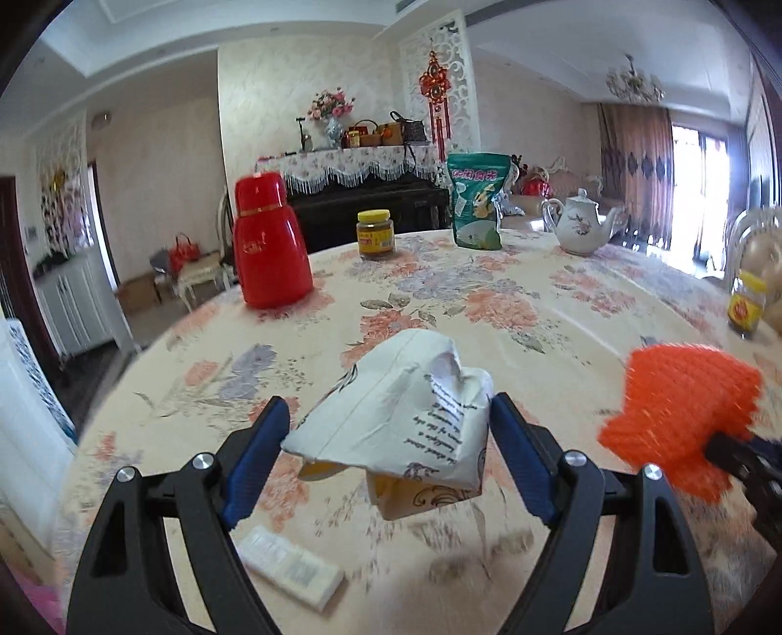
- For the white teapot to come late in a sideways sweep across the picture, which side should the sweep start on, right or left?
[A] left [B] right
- A
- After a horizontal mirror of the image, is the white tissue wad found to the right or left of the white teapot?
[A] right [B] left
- A
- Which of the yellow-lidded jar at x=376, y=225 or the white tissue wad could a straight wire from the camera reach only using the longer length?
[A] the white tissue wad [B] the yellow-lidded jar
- B
